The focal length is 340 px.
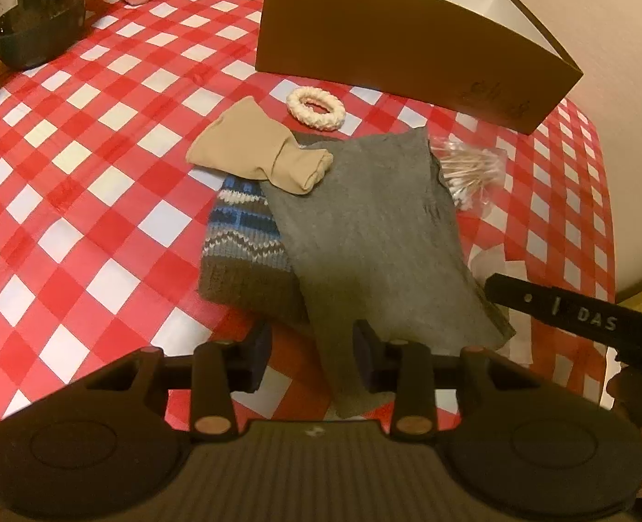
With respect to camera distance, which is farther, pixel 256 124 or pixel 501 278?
pixel 256 124

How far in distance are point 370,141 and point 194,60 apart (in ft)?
0.637

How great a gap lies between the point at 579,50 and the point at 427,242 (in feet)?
1.770

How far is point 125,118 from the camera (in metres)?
0.234

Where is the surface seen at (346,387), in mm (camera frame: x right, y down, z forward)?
(14, 69, 180)

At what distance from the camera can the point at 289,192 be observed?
21.2cm

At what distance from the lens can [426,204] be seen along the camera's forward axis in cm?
24.2

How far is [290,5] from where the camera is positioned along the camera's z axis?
0.723 ft

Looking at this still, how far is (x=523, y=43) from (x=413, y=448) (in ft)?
1.139

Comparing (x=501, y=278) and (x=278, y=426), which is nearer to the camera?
(x=278, y=426)

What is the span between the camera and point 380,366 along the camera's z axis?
9.6cm

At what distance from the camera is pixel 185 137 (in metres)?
0.240

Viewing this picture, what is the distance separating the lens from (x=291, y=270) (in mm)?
195

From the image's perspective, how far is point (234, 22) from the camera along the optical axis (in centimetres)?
31.6

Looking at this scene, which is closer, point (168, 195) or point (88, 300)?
point (88, 300)

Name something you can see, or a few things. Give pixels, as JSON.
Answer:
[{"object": "cream braided ring", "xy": [315, 108]}]

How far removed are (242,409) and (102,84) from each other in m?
0.302

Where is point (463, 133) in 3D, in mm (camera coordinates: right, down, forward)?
(150, -130, 319)
